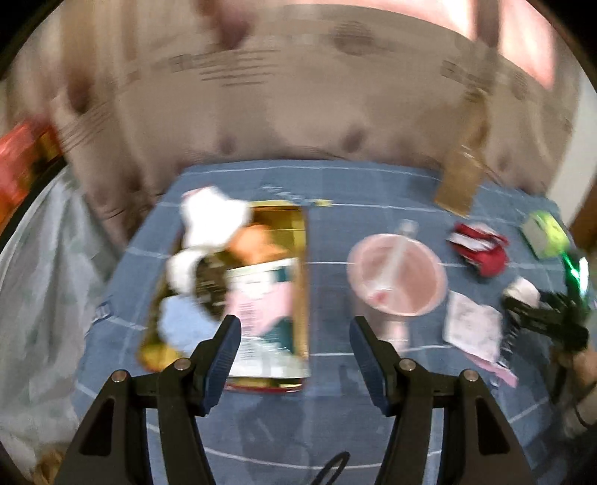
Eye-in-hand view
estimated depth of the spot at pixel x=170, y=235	0.36 m
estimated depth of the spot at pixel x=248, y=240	0.29 m
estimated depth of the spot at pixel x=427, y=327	0.24 m
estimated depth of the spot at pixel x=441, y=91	0.31 m
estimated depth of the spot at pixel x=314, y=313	0.27 m
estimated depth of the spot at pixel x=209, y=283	0.24 m
